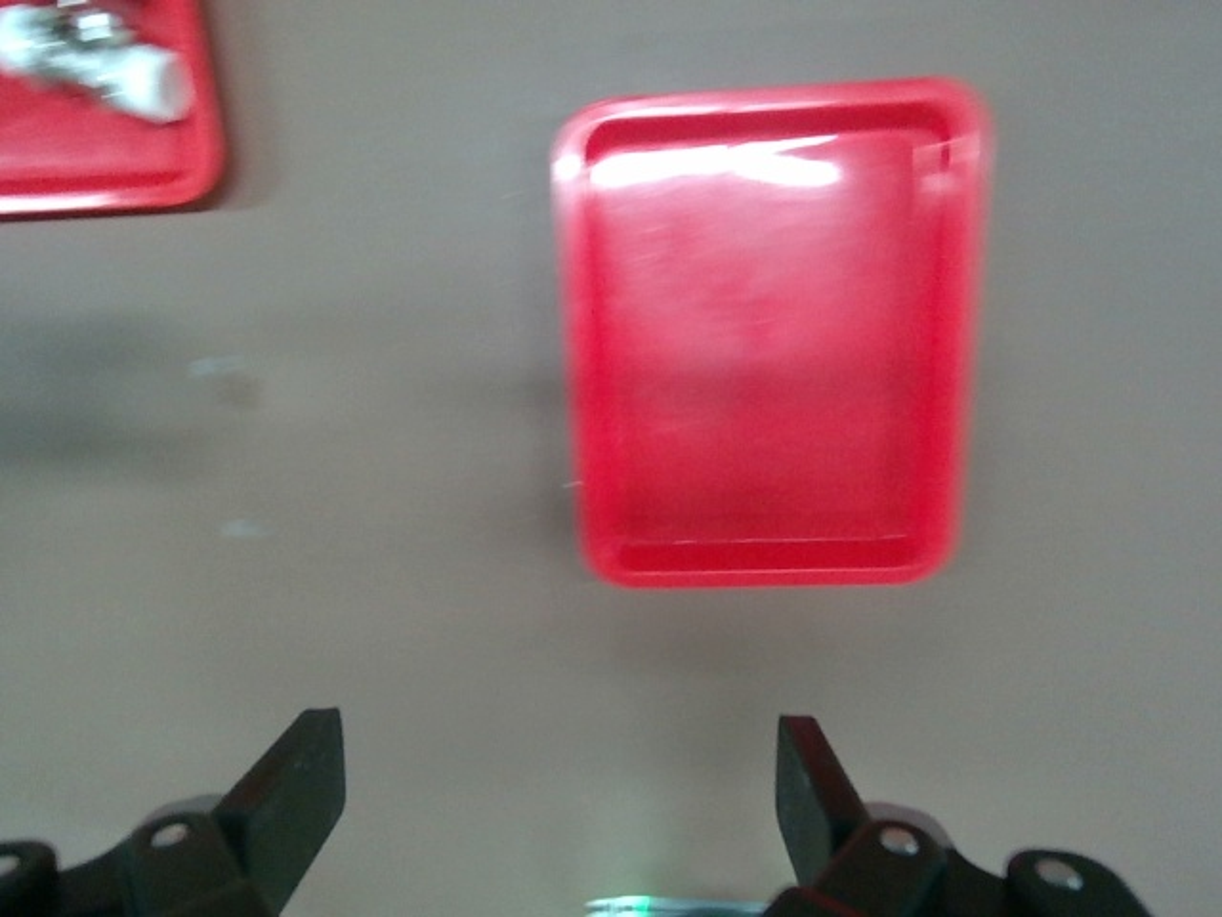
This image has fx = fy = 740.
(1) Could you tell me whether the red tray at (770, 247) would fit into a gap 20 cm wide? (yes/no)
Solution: No.
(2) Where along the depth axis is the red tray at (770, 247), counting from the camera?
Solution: 0.501 m.
